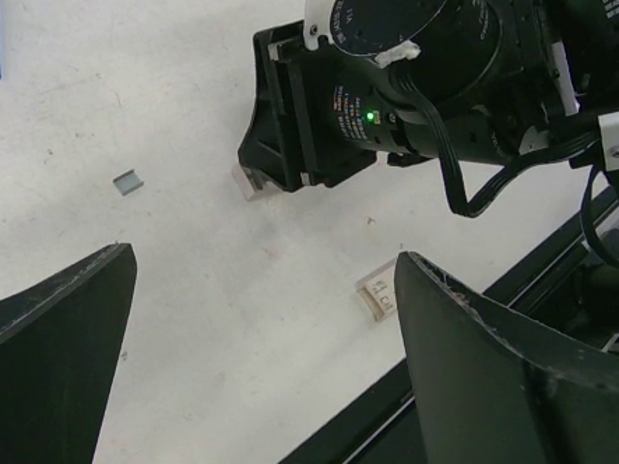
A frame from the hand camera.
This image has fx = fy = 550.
(1) depth from camera for the small white tray at (245, 182)
Give it in centimeters. Return JSON.
Solution: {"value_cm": 43.3}
(2) Looking at this photo, what's the depth of the point at (411, 431) in centimeters? Return JSON.
Solution: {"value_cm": 42.6}
(3) camera to the point at (601, 34) distance pls
Give it in centimeters. Return JSON.
Solution: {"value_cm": 21.5}
